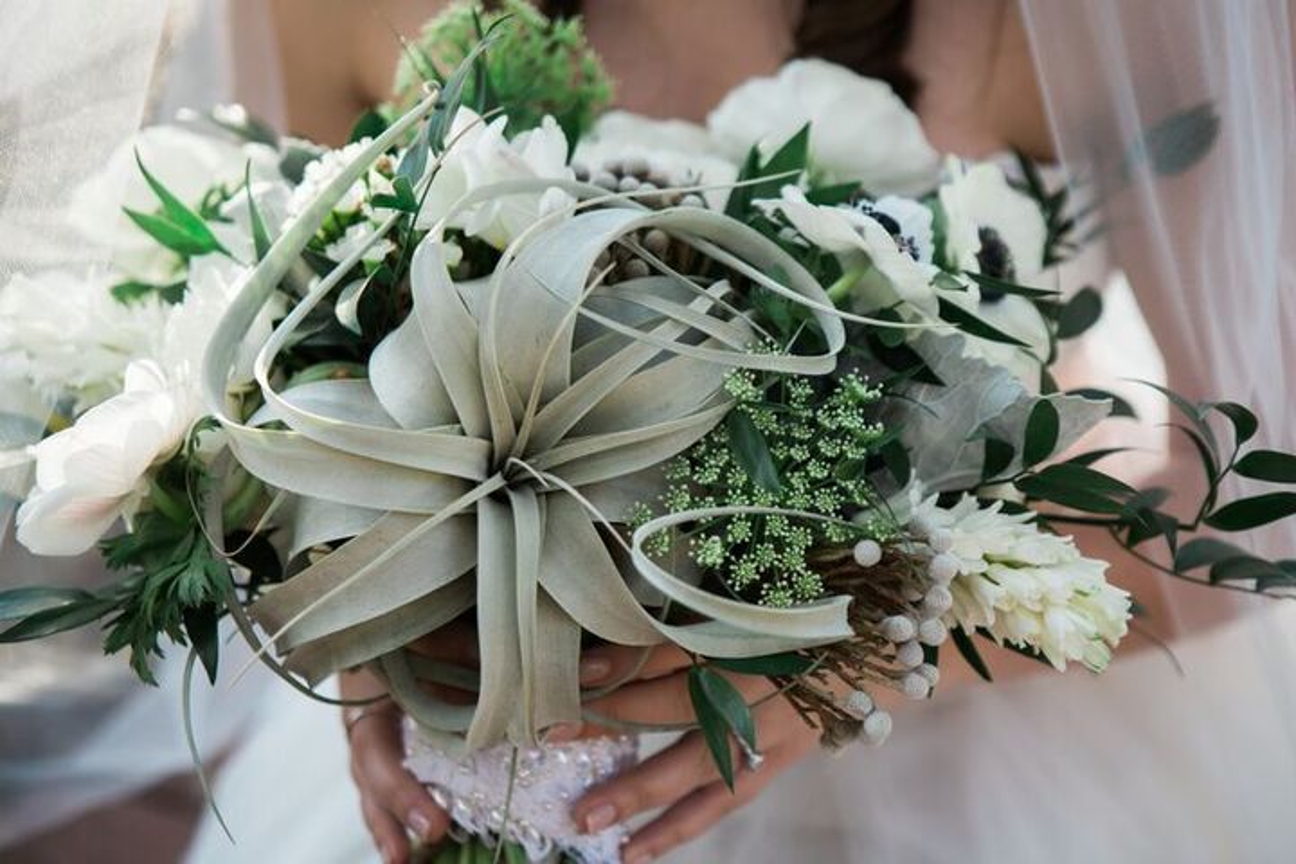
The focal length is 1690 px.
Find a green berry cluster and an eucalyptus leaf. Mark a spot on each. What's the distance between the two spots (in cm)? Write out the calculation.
Green berry cluster: pixel (780, 474), depth: about 47.4 cm
Eucalyptus leaf: pixel (711, 728), depth: about 48.4 cm
Offset in the image plane: about 7.6 cm
Depth offset = 48.4 - 47.4 = 1.0 cm
Straight-line distance = sqrt(offset in the image plane^2 + depth offset^2) = sqrt(7.6^2 + 1.0^2) = 7.7 cm
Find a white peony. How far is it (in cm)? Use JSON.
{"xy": [836, 126], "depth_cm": 62.8}
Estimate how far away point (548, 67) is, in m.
0.644
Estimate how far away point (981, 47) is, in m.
0.803
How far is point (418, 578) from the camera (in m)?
0.466
